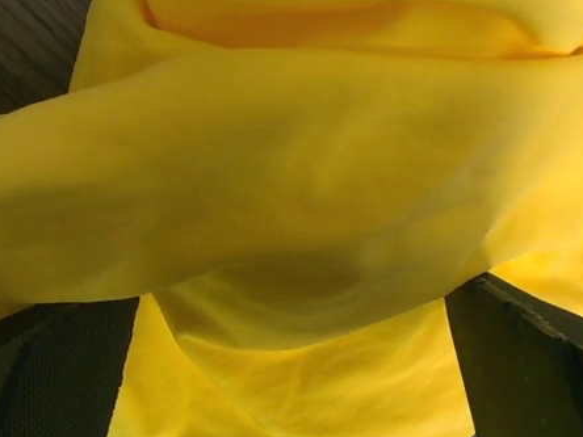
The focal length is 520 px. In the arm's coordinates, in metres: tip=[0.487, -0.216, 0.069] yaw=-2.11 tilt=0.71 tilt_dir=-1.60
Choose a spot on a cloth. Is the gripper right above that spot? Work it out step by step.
Cloth: pixel (343, 106)
Going straight down, the gripper lands at: (297, 274)
Gap right in the image ≈ -0.001 m
Gap up in the image ≈ 0.056 m
Image right, in the arm's axes = (cos(yaw), sin(yaw)) = (cos(-2.11), sin(-2.11)) = (-0.513, -0.858)
Image up, in the arm's axes = (-sin(yaw), cos(yaw)) = (0.858, -0.513)
Move = gap right × image right + gap up × image up = -0.001 × (-0.513, -0.858) + 0.056 × (0.858, -0.513) = (0.049, -0.028) m
Target = tip + move = (0.487, -0.216) + (0.049, -0.028) = (0.536, -0.244) m
Distance to move = √(0.049² + (-0.028)²) = 0.056 m
Lined up (within 0.02 m)? 0.056 ≥ 0.02, so no
